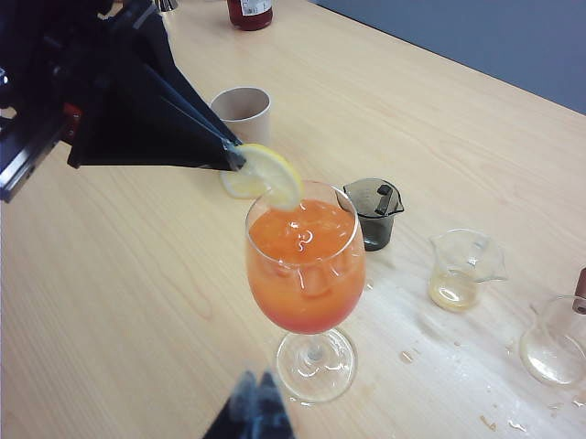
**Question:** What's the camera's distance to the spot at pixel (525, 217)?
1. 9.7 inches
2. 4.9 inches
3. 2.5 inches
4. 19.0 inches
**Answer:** 4. 19.0 inches

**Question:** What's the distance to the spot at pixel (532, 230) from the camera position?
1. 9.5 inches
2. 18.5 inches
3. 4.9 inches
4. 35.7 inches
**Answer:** 2. 18.5 inches

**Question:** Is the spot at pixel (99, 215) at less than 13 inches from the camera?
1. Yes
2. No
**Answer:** 2. No

